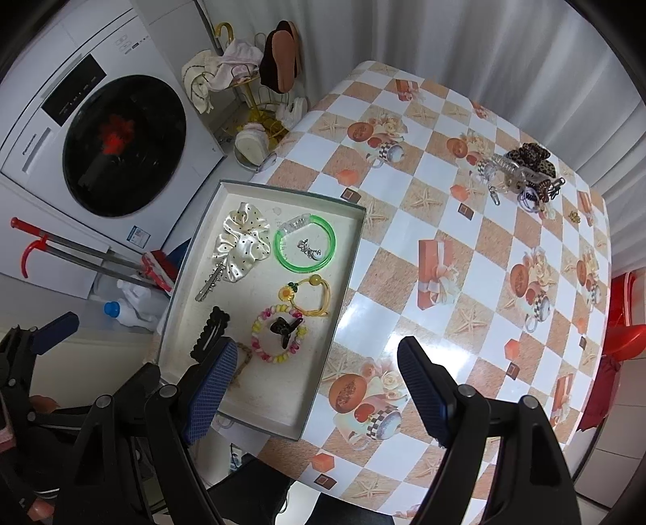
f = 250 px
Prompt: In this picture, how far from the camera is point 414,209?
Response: Roughly 32.1 centimeters.

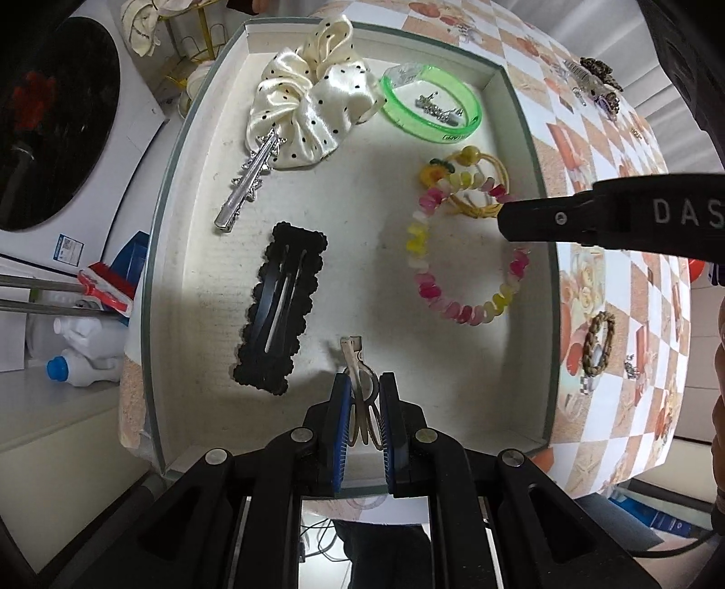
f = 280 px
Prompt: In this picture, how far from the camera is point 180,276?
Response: Roughly 12.1 centimeters.

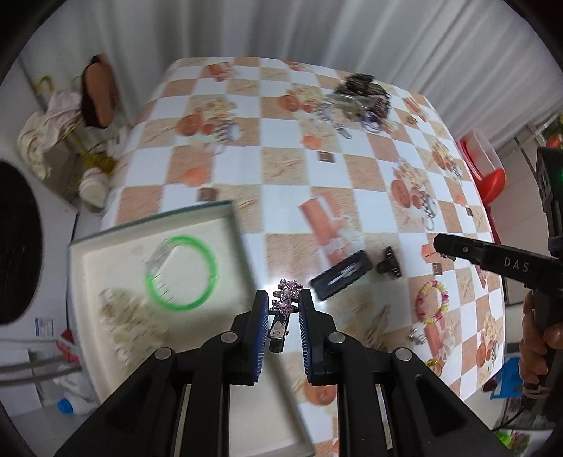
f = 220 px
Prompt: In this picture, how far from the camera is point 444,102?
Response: Roughly 61.7 centimeters.

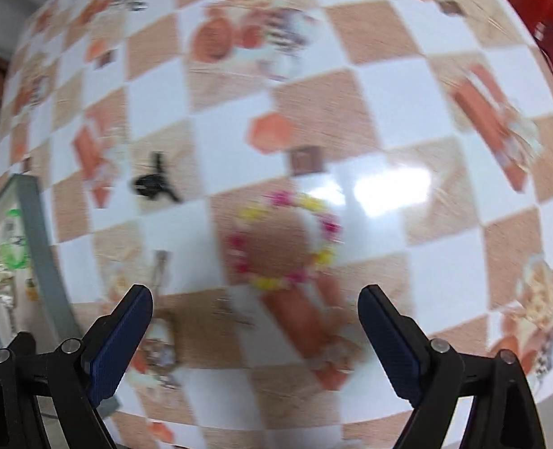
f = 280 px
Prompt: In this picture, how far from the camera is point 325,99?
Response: Roughly 17.7 centimeters.

